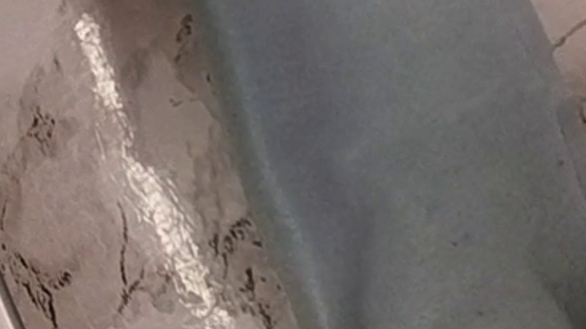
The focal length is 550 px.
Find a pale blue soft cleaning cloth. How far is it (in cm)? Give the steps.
Pixel: (431, 210)
Edges: (240, 163), (550, 48)
Size in the image = sqrt((550 - 240)^2 + (163 - 48)^2) = 331 px
Actual size: about 6.5 cm
Distance from the camera = focal length * actual size / size in the image = 550 * 6.5 / 331 = 10.8 cm
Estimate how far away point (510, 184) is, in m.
0.102
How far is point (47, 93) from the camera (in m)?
0.105
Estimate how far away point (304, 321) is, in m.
0.098
